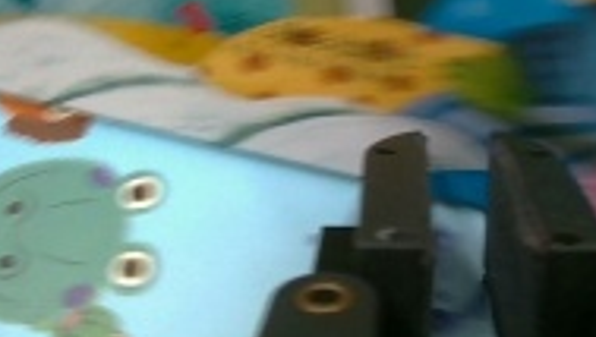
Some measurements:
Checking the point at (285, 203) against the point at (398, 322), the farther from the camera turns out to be the point at (285, 203).
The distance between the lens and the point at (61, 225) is 164 mm.
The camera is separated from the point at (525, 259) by 74 mm.
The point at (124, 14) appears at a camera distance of 153 mm.
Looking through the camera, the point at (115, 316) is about 139 mm away.
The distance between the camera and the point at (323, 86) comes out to 142 mm.
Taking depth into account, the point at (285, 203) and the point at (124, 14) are 54 mm apart.
